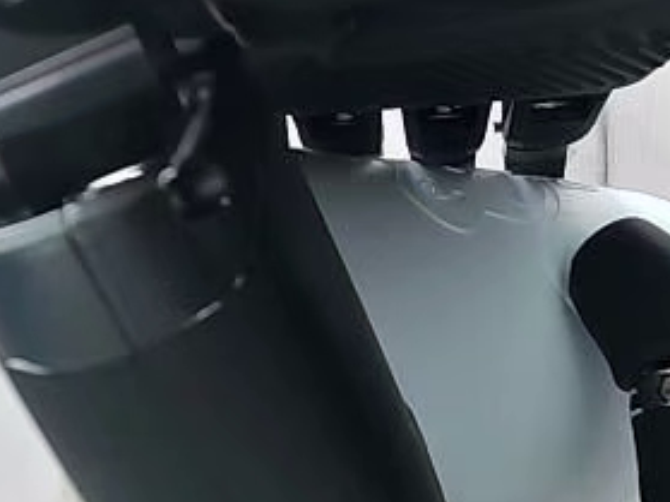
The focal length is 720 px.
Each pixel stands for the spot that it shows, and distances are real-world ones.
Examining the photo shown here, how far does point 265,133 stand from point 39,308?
25 mm

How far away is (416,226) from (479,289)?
0.53 inches

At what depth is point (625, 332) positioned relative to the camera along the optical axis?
0.106 meters

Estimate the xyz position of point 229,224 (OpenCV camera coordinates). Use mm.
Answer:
(-9, -2, 63)

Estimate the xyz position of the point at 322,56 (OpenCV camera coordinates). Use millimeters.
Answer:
(-1, -18, 68)

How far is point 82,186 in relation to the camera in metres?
0.063

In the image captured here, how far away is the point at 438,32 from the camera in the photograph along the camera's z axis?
0.203 ft

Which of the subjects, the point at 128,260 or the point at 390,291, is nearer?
the point at 128,260

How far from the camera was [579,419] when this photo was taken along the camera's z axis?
12.2 centimetres

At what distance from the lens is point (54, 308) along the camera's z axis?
0.061 m

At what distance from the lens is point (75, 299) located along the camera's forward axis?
2.39 inches

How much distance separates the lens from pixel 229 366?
0.065 meters

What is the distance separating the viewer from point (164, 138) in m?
0.062

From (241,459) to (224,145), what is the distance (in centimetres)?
2.9

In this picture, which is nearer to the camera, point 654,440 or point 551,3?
point 551,3

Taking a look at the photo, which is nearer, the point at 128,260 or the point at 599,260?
the point at 128,260

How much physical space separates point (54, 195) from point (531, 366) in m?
0.077

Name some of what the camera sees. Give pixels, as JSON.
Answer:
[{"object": "cup", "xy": [510, 337]}]
